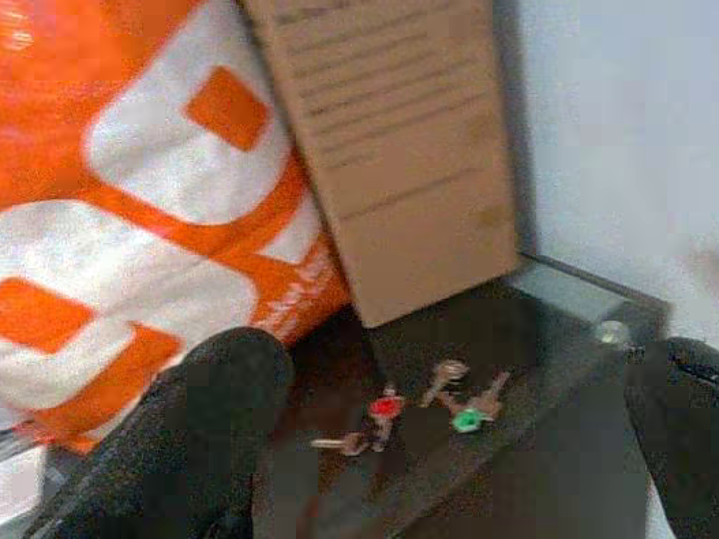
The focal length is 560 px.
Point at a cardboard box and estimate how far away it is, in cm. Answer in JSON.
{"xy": [385, 75], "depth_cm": 42.5}
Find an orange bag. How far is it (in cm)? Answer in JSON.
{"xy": [146, 221], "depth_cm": 39.2}
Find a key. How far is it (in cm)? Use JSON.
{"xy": [449, 369], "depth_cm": 47.1}
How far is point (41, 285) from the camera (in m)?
0.38
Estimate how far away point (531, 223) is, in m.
0.59
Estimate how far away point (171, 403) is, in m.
0.07
